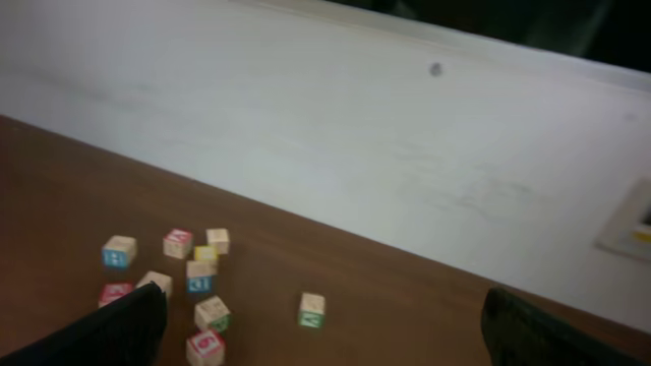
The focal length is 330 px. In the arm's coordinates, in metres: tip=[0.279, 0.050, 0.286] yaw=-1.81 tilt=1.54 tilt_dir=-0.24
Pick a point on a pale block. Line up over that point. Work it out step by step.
Pale block: at (211, 310)
Spot straight below the gripper: below the picture
Offset right in the picture ≈ -0.085 m
Offset up in the picture ≈ 0.218 m
Picture right, in the arm's axes = (cos(yaw), sin(yaw)) = (cos(-1.81), sin(-1.81)) = (-0.237, -0.972)
Picture up, in the arm's axes = (-sin(yaw), cos(yaw)) = (0.972, -0.237)
Move = offset right × picture right + offset up × picture up = -0.085 × (-0.237, -0.972) + 0.218 × (0.972, -0.237) = (0.232, 0.031) m
Goal = tip + move = (0.279, 0.050) + (0.232, 0.031) = (0.511, 0.081) m
Distance to move = √(0.232² + 0.031²) = 0.234 m
Lined up before moving (within 0.02 m)? 0.234 ≥ 0.02, so no
